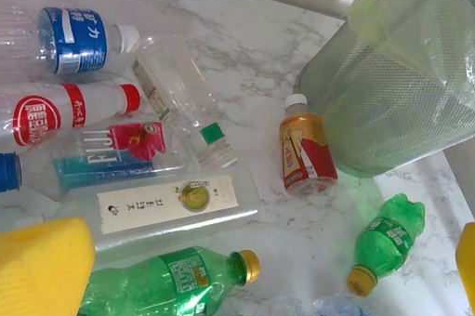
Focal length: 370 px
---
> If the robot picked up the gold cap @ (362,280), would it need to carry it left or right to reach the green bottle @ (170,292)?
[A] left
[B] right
[A] left
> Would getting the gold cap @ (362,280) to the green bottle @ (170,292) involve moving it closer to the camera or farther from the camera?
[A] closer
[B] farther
[A] closer
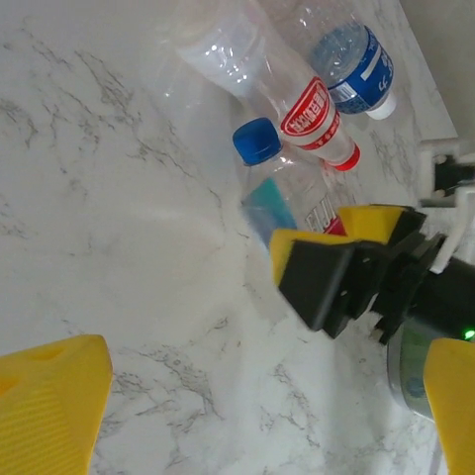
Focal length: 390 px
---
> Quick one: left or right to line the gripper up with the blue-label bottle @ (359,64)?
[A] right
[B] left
[A] right
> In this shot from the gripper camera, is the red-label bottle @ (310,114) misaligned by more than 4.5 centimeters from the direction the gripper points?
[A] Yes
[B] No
[B] No
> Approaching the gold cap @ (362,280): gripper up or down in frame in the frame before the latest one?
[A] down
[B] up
[A] down
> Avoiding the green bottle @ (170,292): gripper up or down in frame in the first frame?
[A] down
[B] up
[B] up
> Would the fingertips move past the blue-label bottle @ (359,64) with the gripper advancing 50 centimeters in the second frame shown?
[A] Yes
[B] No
[A] Yes
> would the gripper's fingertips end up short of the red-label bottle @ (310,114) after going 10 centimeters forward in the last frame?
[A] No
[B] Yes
[B] Yes
